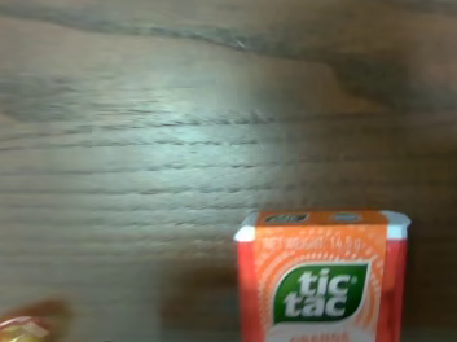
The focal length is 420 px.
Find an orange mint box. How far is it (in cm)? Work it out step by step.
Position in the image: (320, 257)
Edge pixels: (242, 330), (399, 330)
Apparent span = 399 - 242 = 157 px
Physical span: about 3.6 cm
Distance = focal length * physical span / apparent span = 420 * 3.6 / 157 = 9.6 cm
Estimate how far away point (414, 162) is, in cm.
10.0
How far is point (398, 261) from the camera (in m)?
0.094
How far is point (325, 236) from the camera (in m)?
0.092
